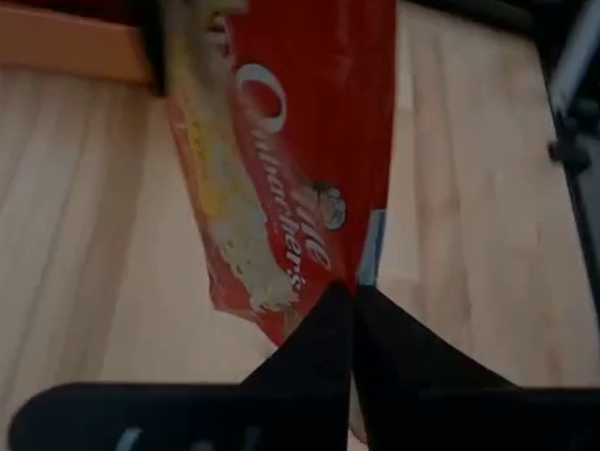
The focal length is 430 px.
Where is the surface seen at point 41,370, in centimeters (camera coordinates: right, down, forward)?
(-16.6, 9.3, 27.7)

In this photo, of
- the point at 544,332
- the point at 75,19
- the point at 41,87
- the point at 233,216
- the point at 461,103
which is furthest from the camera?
the point at 461,103

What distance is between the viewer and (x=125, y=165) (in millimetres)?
344

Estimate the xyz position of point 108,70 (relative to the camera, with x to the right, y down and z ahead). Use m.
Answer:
(-0.152, -0.123, 0.344)

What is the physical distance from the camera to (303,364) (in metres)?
0.07

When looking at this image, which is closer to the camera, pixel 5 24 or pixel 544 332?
pixel 5 24

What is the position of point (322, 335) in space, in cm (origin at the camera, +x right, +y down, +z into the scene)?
(0.4, 1.9, 7.5)

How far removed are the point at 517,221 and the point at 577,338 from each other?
0.414ft

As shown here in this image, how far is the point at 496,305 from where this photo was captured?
38.7 cm

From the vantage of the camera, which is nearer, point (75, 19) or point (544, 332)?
point (75, 19)

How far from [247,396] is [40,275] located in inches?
12.48

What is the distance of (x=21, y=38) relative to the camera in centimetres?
31.0

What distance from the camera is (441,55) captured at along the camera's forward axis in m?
0.50

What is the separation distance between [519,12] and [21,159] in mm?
586

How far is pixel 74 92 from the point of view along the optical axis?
355 mm

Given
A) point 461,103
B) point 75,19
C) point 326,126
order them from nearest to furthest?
point 326,126 → point 75,19 → point 461,103

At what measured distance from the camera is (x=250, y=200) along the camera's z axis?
0.428 feet

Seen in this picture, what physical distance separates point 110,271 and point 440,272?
275mm

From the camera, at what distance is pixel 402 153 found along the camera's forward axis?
424 millimetres

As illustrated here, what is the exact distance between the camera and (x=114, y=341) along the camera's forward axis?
29.4cm

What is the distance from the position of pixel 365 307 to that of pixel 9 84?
37.5 centimetres

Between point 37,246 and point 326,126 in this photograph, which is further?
point 37,246

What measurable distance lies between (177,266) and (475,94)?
1.266ft
